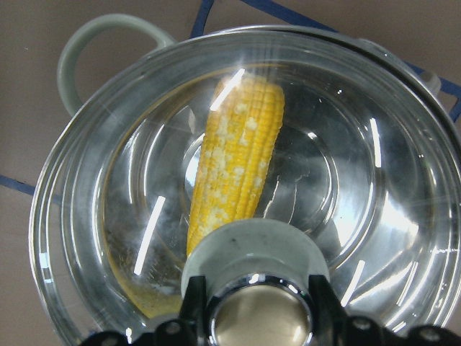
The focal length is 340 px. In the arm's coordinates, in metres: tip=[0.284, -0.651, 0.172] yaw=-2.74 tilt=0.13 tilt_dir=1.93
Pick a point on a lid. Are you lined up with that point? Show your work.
Lid: pixel (364, 171)
Spot straight below the gripper: (256, 293)
Offset right in the image ≈ 0.091 m
Offset up in the image ≈ 0.031 m
Image right, in the arm's axes = (cos(yaw), sin(yaw)) = (cos(-2.74), sin(-2.74)) = (-0.920, -0.391)
Image up, in the arm's axes = (-sin(yaw), cos(yaw)) = (0.391, -0.920)
Move = offset right * image right + offset up * image up = 0.091 * (-0.920, -0.391) + 0.031 * (0.391, -0.920) = (-0.072, -0.064) m
Goal = tip + move = (0.284, -0.651) + (-0.072, -0.064) = (0.212, -0.715) m
Distance to move = sqrt((-0.072)^2 + (-0.064)^2) = 0.096 m
Lined up (within 0.02 m)? 0.096 >= 0.02, so no
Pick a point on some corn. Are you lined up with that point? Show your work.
Corn: pixel (243, 124)
Spot straight below the gripper: (256, 293)
Offset right in the image ≈ -0.004 m
Offset up in the image ≈ 0.073 m
Image right, in the arm's axes = (cos(yaw), sin(yaw)) = (cos(-2.74), sin(-2.74)) = (-0.920, -0.391)
Image up, in the arm's axes = (-sin(yaw), cos(yaw)) = (0.391, -0.920)
Move = offset right * image right + offset up * image up = -0.004 * (-0.920, -0.391) + 0.073 * (0.391, -0.920) = (0.032, -0.066) m
Goal = tip + move = (0.284, -0.651) + (0.032, -0.066) = (0.316, -0.717) m
Distance to move = sqrt(0.032^2 + (-0.066)^2) = 0.073 m
Lined up (within 0.02 m)? 0.073 >= 0.02, so no
